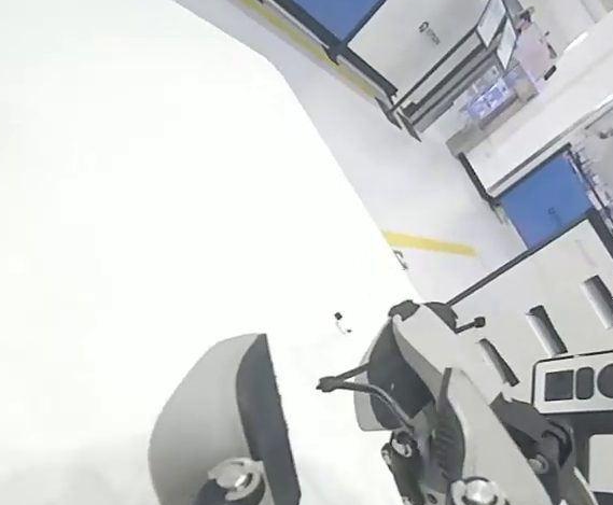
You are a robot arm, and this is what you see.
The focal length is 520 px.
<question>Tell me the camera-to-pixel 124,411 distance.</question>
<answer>8.9 inches</answer>
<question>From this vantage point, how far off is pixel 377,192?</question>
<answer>96.7 inches</answer>
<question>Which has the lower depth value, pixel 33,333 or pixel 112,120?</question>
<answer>Pixel 33,333</answer>
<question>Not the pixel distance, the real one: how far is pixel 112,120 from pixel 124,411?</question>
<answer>8.5 inches</answer>
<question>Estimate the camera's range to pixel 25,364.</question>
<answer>8.4 inches</answer>
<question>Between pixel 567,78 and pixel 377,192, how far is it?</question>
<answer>81.7 inches</answer>
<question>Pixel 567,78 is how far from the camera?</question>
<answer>141.1 inches</answer>
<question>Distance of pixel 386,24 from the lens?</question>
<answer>124.4 inches</answer>
